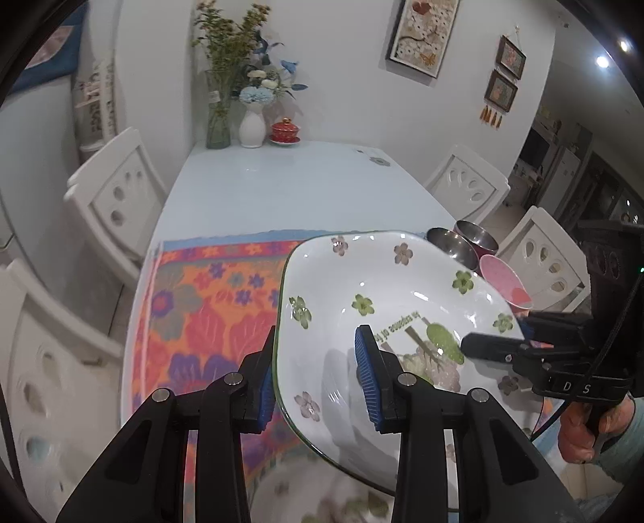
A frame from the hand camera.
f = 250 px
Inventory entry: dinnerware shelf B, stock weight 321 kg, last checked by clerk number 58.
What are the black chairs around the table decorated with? The chairs are white, with oval cutouts.
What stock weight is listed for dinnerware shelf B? The listed stock weight is 321 kg.
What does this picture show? A black gripper with blue pads is at a white dining table, holding a white plate with a floral design above a colourful floral cloth, with white chairs around the table and vases of flowers at the far end.
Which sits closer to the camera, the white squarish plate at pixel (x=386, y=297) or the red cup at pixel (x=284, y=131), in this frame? The white squarish plate.
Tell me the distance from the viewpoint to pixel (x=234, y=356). Approx. 26.7 cm.
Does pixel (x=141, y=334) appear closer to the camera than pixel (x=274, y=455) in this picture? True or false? False.
